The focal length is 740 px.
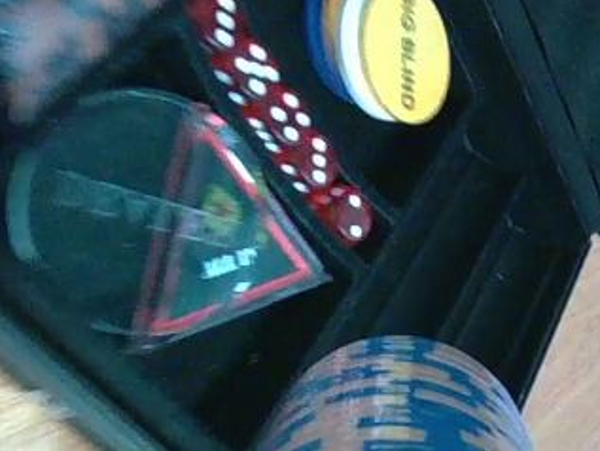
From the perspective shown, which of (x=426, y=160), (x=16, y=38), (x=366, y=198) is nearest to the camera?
(x=16, y=38)

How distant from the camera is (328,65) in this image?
24.2 centimetres

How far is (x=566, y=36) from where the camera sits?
0.953 ft

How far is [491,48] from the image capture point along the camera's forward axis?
0.893 feet

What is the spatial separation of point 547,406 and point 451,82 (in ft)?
0.591

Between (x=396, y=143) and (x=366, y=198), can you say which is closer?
(x=366, y=198)

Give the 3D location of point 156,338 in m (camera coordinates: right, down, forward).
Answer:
(-0.036, 0.029, 0.191)

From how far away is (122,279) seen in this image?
185mm

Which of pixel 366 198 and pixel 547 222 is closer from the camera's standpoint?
pixel 366 198

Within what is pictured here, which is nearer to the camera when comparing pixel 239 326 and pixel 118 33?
pixel 118 33

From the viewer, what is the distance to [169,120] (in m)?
0.197

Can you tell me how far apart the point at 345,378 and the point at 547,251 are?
256mm

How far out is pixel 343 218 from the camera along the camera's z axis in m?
0.235

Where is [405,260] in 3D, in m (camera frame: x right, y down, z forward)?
(0.040, 0.013, 0.275)

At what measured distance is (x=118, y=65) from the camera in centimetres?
18.0

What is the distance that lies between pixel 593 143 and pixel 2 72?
0.827ft

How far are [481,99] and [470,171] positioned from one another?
0.113 feet

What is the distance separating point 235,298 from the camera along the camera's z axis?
0.691ft

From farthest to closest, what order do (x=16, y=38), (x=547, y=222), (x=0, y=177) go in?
(x=547, y=222)
(x=0, y=177)
(x=16, y=38)

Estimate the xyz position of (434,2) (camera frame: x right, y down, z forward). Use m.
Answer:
(0.048, -0.079, 0.266)

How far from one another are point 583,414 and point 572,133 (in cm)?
17.0

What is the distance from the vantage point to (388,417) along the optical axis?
0.266 ft

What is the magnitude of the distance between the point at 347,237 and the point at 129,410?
0.097m
